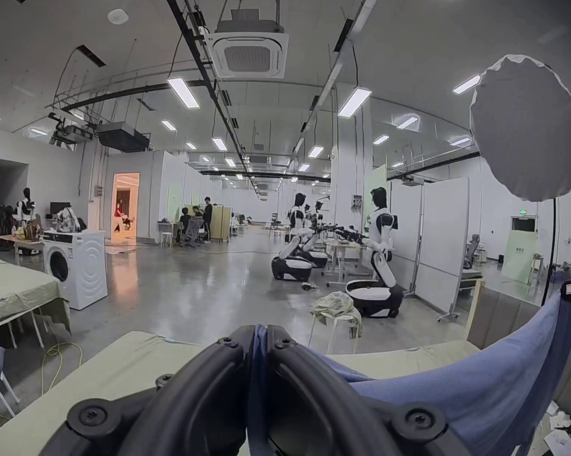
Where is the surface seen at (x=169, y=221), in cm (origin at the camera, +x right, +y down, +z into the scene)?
(-371.5, -22.5, 655.8)

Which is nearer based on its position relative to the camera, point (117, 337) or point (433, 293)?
point (117, 337)

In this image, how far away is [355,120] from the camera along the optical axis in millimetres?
5979

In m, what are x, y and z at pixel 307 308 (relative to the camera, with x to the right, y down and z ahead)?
(0.293, 1.016, 2.713)

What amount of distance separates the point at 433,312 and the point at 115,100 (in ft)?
32.436

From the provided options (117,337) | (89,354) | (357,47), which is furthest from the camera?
(357,47)

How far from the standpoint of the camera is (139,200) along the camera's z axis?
620.6 cm

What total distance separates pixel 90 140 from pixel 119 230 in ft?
10.910

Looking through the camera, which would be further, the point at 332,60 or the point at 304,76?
the point at 304,76

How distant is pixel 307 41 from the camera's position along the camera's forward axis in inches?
157.43

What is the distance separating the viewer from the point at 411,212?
3.497 meters

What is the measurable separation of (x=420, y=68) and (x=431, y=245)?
465.9 cm

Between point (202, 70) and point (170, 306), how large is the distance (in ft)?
12.471

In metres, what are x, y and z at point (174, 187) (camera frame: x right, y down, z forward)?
(-3.846, -1.459, 7.108)

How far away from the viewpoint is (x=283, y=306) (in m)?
2.741

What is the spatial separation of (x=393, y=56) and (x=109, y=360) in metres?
6.685

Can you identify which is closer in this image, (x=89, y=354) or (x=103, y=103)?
(x=89, y=354)

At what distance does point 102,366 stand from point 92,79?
7.927 metres

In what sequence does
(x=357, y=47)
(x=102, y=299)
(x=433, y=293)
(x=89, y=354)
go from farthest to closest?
(x=357, y=47)
(x=433, y=293)
(x=102, y=299)
(x=89, y=354)

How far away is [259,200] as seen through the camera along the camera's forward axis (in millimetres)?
8266

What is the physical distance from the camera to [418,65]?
4.004 metres

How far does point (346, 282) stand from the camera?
401.8 cm

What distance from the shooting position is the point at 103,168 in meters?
5.715
